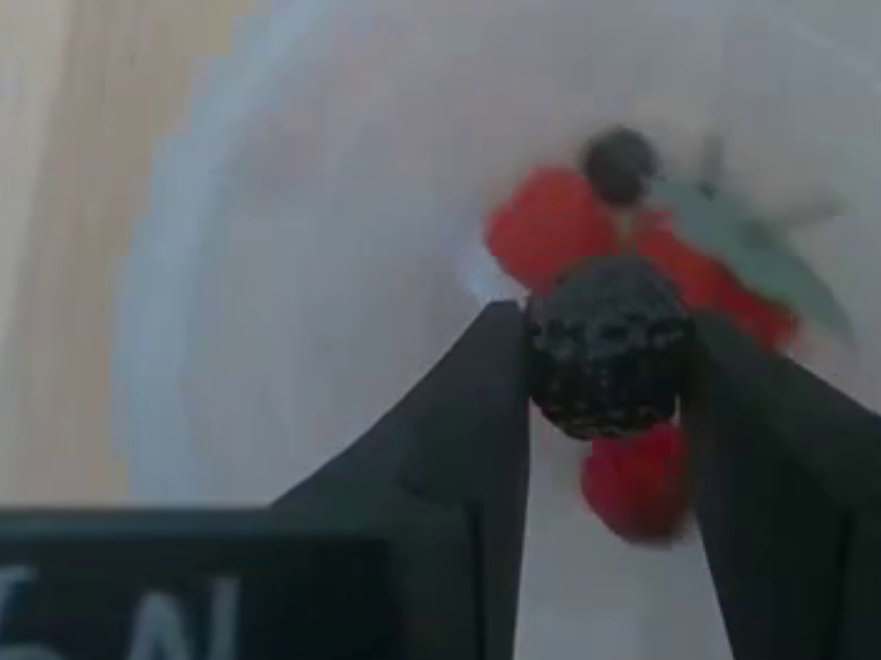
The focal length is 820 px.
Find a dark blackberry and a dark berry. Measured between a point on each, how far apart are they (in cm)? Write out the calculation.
Dark blackberry: pixel (608, 327), depth ~ 10.0 cm
Dark berry: pixel (621, 161), depth ~ 16.0 cm
Difference in the image plane ~ 2.6 cm
Depth difference = 16.0 - 10.0 = 6.0 cm
Straight-line distance = sqrt(difference in the image plane**2 + depth difference**2) = sqrt(2.6**2 + 6.0**2) = 6.5 cm
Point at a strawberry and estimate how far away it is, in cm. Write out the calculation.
Pixel: (548, 229)
Edges: (499, 265), (593, 197)
Apparent size = sqrt((593 - 499)**2 + (265 - 197)**2) = 116 px
True size ~ 2.2 cm
Depth = focal length * true size / apparent size = 820 * 2.2 / 116 = 15.6 cm
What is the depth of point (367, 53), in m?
0.17
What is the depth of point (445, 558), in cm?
5.0
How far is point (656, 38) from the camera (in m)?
0.17
